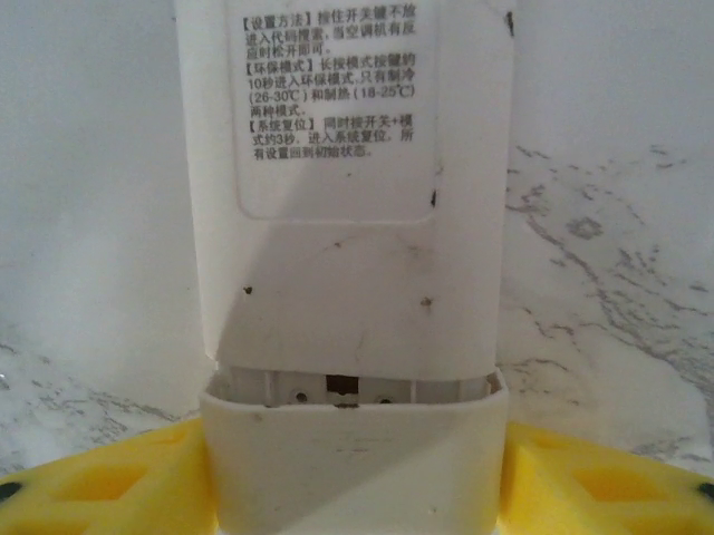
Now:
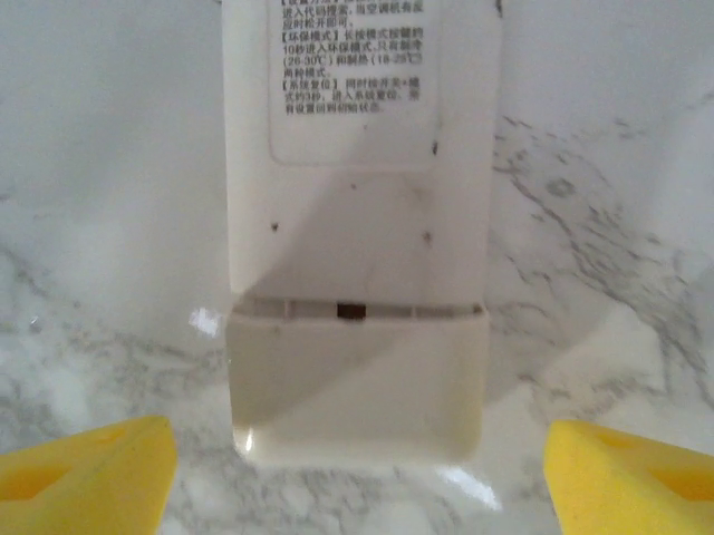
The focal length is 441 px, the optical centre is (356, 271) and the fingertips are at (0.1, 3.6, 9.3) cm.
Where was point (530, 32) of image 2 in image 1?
[547, 47]
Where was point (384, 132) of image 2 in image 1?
[372, 180]
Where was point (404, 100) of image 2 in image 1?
[394, 142]
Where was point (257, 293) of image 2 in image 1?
[233, 362]
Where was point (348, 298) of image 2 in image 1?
[337, 371]
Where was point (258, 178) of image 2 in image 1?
[226, 235]
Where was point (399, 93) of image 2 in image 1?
[389, 133]
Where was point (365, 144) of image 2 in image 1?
[349, 194]
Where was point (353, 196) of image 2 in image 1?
[337, 255]
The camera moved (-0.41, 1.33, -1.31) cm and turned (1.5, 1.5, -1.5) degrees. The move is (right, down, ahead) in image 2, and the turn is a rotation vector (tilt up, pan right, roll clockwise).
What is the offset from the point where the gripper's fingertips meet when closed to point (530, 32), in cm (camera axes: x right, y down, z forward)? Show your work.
Same point in image 1: (547, 47)
Lens distortion: small
Without the rotation = (547, 47) rotated by (-1.5, -1.5, 1.5) degrees = (537, 68)
Shift in y = 68 - 32 = 36 px
Pixels from centre = 68 - 271 = -203 px
Depth = (focal length * move down - pixels from centre * move ahead) / shift = (441 * 1.33 - (-203) * (-1.31)) / 36 = (586.53 - 265.93) / 36 = 320.6 / 36 = 8.9 cm
Right of the camera = (x - centre x) * depth / focal length = (530 - 356) * 8.9 / 441 = 3.5 cm
Down from the camera = (y - centre y) * depth / focal length = (32 - 271) * 8.9 / 441 = -4.8 cm
Offset = (right, down, depth) - fingertips = (3.5, -4.8, 8.9) - (0.1, 3.6, 9.3) = (3.4, -8.4, -0.4) cm
Would the fingertips close on that exact spot? no
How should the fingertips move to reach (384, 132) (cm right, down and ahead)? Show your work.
Same point in image 1: (372, 180)
Lens distortion: small
Without the rotation = (372, 180) rotated by (-1.5, -1.5, 1.5) degrees = (363, 192)
Shift in y = 192 - 132 = 60 px
Pixels from centre = 192 - 271 = -79 px
Depth = (focal length * move down - pixels from centre * move ahead) / shift = (441 * 1.33 - (-79) * (-1.31)) / 60 = (586.53 - 103.49) / 60 = 483.04 / 60 = 8.1 cm
Right of the camera = (x - centre x) * depth / focal length = (384 - 356) * 8.1 / 441 = 0.5 cm
Down from the camera = (y - centre y) * depth / focal length = (132 - 271) * 8.1 / 441 = -2.6 cm
Offset = (right, down, depth) - fingertips = (0.5, -2.6, 8.1) - (0.1, 3.6, 9.3) = (0.4, -6.2, -1.2) cm
Would the fingertips close on that exact spot? no
